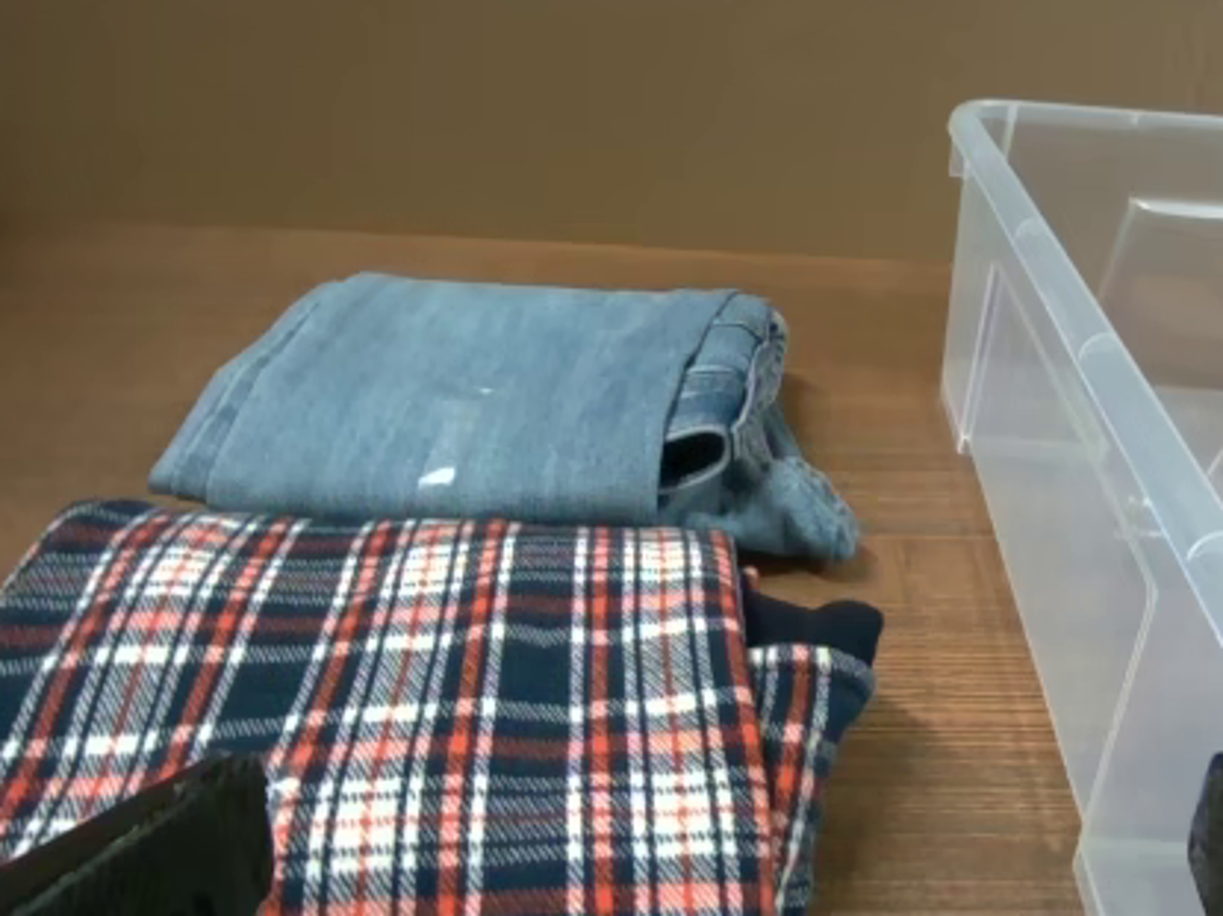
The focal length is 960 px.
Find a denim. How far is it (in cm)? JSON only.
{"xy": [425, 399], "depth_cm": 37.0}
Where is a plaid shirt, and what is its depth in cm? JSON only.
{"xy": [490, 684], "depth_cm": 25.3}
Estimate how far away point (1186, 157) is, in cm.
44.0
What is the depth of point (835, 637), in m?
0.277
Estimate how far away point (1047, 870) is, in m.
0.273
